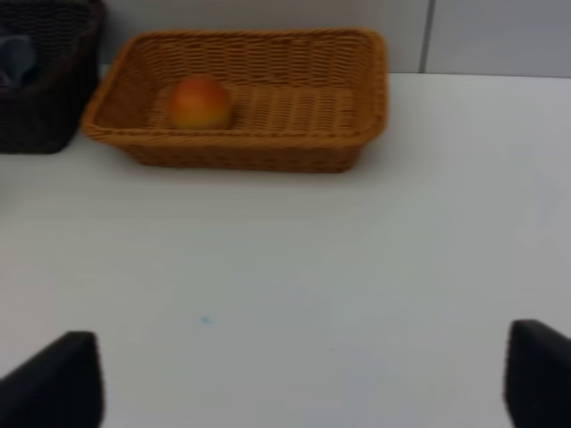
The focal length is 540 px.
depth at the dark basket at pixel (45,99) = 21.4 in
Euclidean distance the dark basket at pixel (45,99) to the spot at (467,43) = 18.7 in
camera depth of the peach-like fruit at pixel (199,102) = 22.2 in
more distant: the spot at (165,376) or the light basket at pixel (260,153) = the light basket at pixel (260,153)
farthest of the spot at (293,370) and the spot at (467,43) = the spot at (467,43)
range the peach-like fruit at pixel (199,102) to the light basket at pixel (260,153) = 3.5 in
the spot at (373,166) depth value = 22.5 in
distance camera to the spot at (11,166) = 23.3 in
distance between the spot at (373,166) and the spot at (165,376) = 11.7 in
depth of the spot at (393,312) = 17.5 in
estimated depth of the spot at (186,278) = 18.8 in
